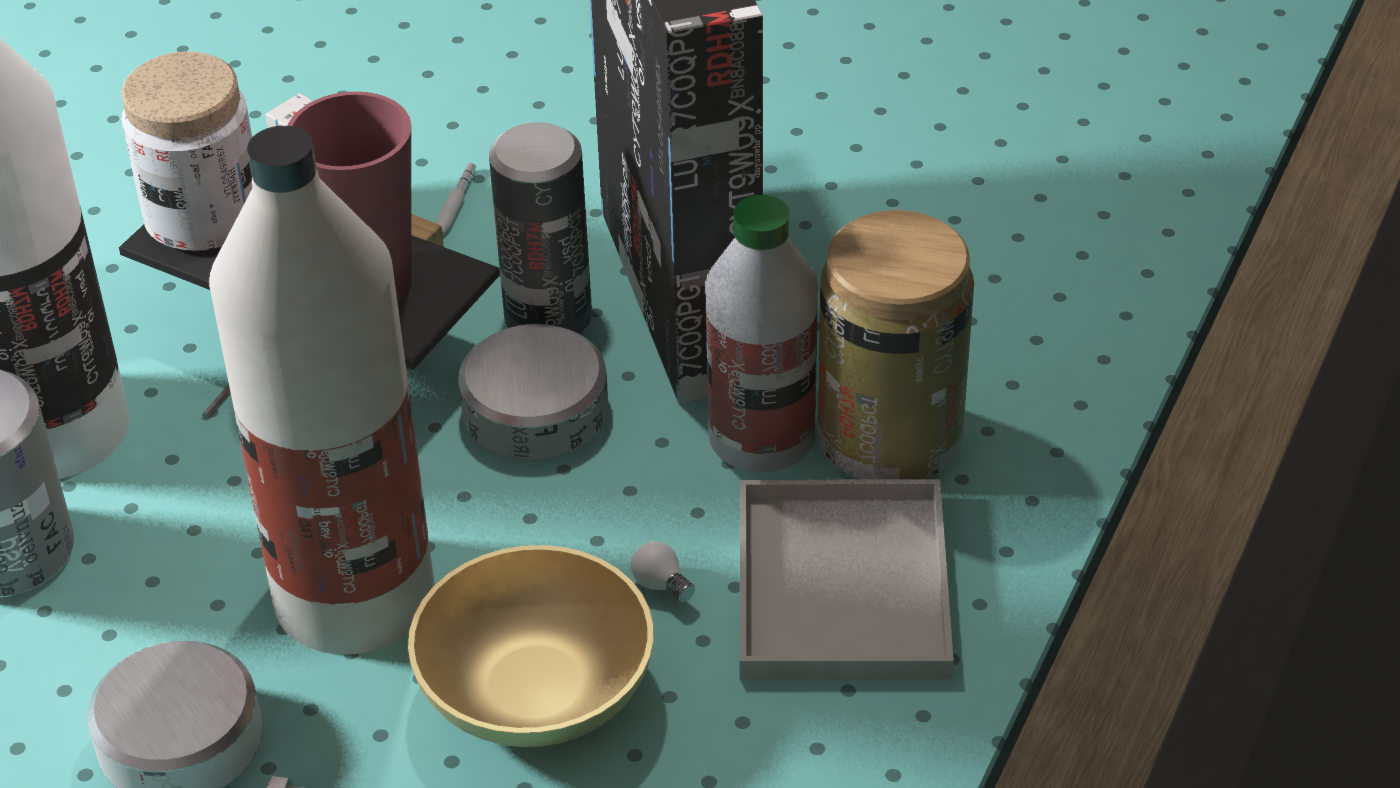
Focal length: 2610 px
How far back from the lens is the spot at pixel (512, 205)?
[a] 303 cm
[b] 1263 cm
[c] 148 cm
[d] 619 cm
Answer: c
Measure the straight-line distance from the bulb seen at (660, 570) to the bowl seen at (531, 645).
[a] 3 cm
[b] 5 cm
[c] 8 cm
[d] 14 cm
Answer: c
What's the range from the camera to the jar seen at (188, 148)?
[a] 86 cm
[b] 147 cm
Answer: b
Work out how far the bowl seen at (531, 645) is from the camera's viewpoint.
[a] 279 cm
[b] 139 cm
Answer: b
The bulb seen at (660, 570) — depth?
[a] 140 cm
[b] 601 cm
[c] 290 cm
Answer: a
